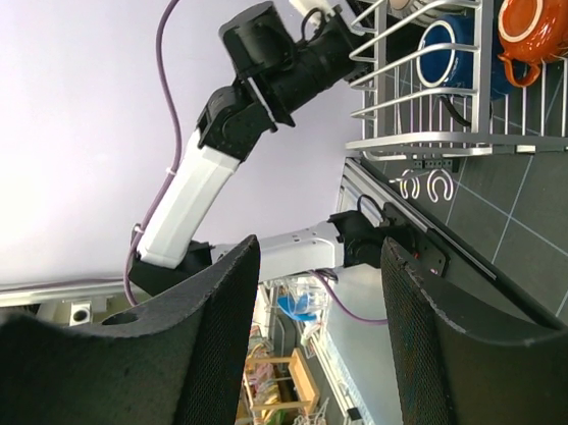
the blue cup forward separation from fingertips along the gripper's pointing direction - 29 cm
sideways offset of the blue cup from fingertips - right by 13 cm
